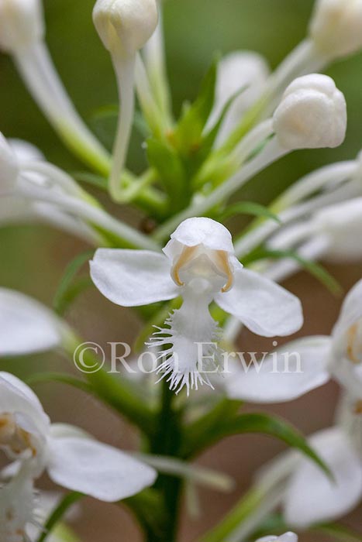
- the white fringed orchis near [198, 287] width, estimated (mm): 19
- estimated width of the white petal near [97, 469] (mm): 5
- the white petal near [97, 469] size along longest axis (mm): 10
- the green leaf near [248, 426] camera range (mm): 129
